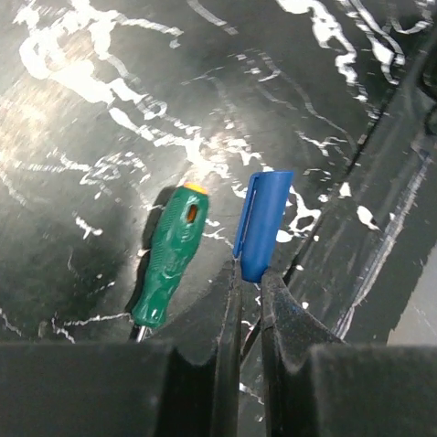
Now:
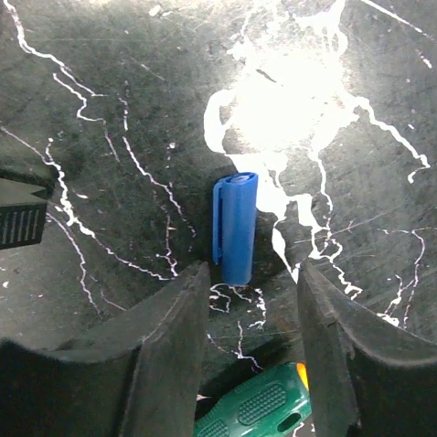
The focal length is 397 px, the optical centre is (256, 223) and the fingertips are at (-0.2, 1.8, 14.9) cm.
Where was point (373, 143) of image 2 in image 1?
[134, 33]
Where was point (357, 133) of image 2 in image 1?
[121, 31]
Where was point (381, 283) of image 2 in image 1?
[208, 118]
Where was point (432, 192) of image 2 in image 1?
[196, 47]
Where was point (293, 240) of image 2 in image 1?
[128, 112]
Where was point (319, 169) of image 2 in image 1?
[111, 61]
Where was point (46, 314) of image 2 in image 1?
[0, 225]
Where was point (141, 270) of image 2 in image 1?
[44, 168]
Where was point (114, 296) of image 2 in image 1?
[39, 194]
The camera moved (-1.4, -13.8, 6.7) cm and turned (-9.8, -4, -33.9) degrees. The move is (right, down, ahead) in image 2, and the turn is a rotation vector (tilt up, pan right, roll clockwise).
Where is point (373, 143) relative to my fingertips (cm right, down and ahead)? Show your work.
Match in image 1: (134, 33)
Lens distortion: small
Without the rotation = (134, 33) rotated by (9.8, 4, 33.9) degrees = (310, -86)
Parallax in y = -86 − 143 = -229 px
Pixels from centre = -86 − 223 = -309 px
Depth = (focal length × move down − pixels from centre × move ahead) ÷ parallax = (397 × (-13.8) − (-309) × 6.7) ÷ (-229) = (-5478.6 − (-2070.3)) ÷ (-229) = -3408.3 ÷ (-229) = 14.9 cm
Right of the camera = (x − centre x) × depth ÷ focal length = (373 − 256) × 14.9 ÷ 397 = 4.4 cm
Down from the camera = (y − centre y) × depth ÷ focal length = (143 − 223) × 14.9 ÷ 397 = -3.0 cm
Offset = (right, down, depth) − fingertips = (4.4, -3.0, 14.9) − (-0.2, 1.8, 14.9) = (4.6, -4.8, 0.0) cm
Between the fingers? no
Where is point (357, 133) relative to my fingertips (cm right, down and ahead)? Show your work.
Match in image 1: (121, 31)
Lens distortion: small
Without the rotation = (121, 31) rotated by (9.8, 4, 33.9) degrees = (299, -96)
Parallax in y = -96 − 133 = -229 px
Pixels from centre = -96 − 223 = -319 px
Depth = (focal length × move down − pixels from centre × move ahead) ÷ parallax = (397 × (-13.8) − (-319) × 6.7) ÷ (-229) = (-5478.6 − (-2137.3)) ÷ (-229) = -3341.3 ÷ (-229) = 14.6 cm
Right of the camera = (x − centre x) × depth ÷ focal length = (357 − 256) × 14.6 ÷ 397 = 3.7 cm
Down from the camera = (y − centre y) × depth ÷ focal length = (133 − 223) × 14.6 ÷ 397 = -3.3 cm
Offset = (right, down, depth) − fingertips = (3.7, -3.3, 14.6) − (-0.2, 1.8, 14.9) = (3.9, -5.1, -0.3) cm
Between the fingers? no
